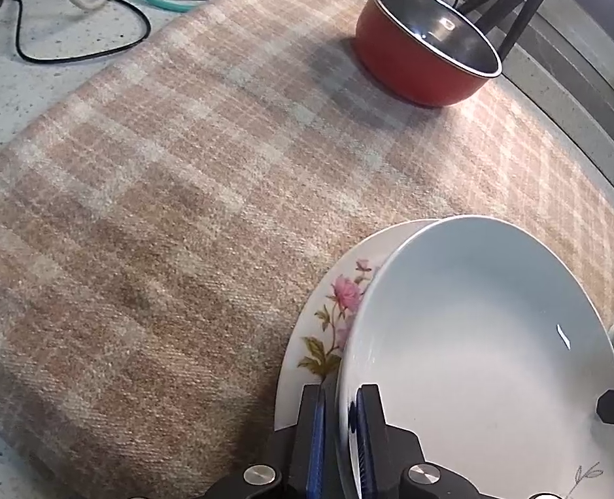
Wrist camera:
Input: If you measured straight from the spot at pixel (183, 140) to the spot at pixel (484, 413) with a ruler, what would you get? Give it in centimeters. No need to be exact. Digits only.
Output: 19
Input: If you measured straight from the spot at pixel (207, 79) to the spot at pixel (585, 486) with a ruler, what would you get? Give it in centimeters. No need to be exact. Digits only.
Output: 31
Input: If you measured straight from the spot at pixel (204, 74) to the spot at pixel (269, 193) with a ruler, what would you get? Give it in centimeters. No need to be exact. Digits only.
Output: 9
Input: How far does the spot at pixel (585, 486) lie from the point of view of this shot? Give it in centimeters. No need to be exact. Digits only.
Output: 14
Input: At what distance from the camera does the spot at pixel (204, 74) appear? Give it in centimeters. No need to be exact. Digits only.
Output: 22
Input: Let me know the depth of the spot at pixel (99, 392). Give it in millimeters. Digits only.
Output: 134
